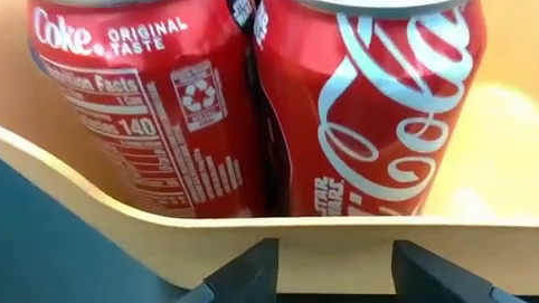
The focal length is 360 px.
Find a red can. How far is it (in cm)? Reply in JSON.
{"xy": [370, 53], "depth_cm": 8.4}
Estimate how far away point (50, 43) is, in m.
0.089
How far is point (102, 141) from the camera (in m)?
0.111
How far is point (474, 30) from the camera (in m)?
0.089
